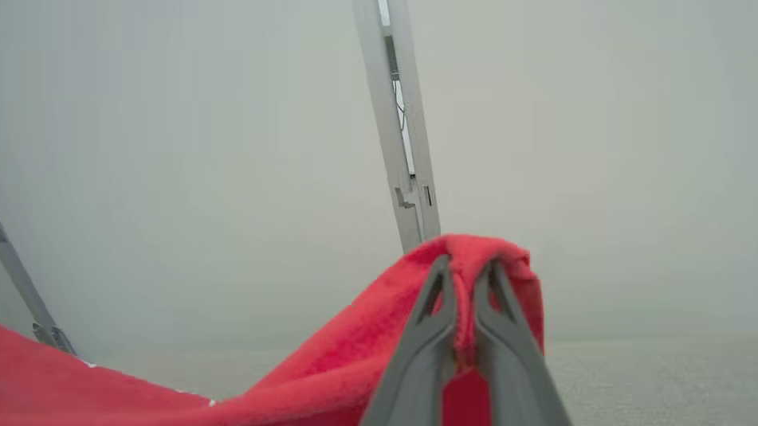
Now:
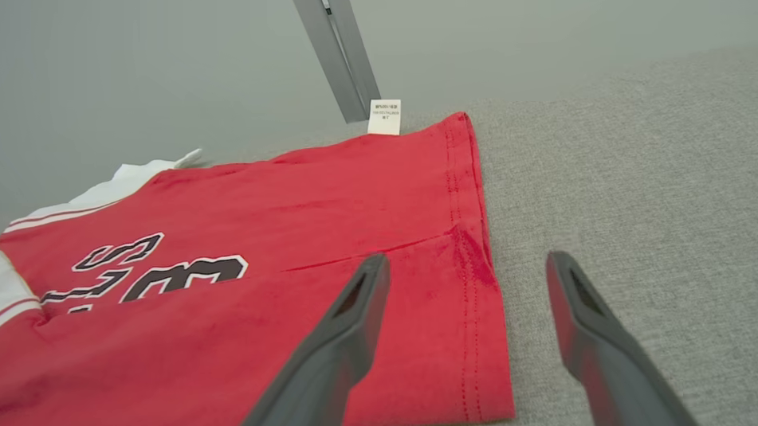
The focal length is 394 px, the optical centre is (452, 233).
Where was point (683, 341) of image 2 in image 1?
out of view
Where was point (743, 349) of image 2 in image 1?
out of view
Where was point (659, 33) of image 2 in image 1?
[696, 293]
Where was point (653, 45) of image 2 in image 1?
[691, 301]
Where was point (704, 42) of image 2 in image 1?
[739, 305]
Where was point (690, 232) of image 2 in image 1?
out of view
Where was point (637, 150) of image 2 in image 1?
out of view
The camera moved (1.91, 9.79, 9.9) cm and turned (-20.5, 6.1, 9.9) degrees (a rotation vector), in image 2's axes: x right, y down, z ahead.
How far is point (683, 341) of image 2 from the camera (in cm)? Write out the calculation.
In image 1: out of view, so can't triangulate
Depth by eye ≈ 15.9 cm
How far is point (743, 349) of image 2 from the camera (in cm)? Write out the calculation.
In image 1: out of view, so can't triangulate
Depth by eye ≈ 15.2 cm
